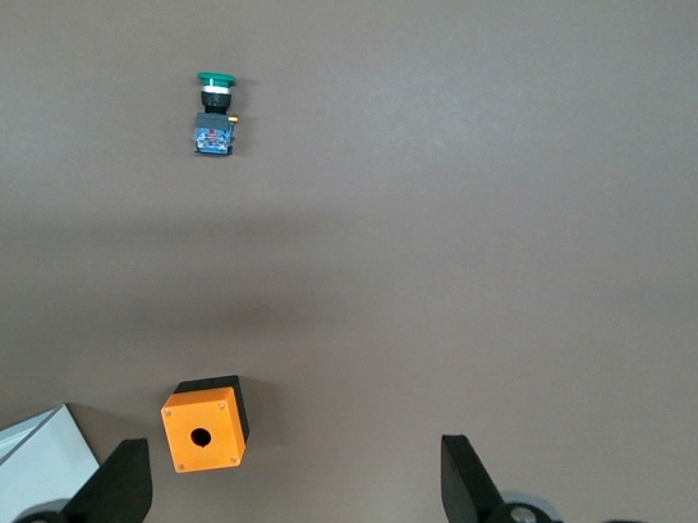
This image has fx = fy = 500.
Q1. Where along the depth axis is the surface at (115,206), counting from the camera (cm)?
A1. 52.6 cm

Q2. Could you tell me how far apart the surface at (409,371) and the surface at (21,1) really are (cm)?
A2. 56.4 cm

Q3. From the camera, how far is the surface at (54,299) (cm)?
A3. 54.5 cm

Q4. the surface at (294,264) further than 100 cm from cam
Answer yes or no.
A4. no

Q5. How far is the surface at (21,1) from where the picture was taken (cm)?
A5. 48.2 cm

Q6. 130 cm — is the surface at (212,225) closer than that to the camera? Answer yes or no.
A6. yes

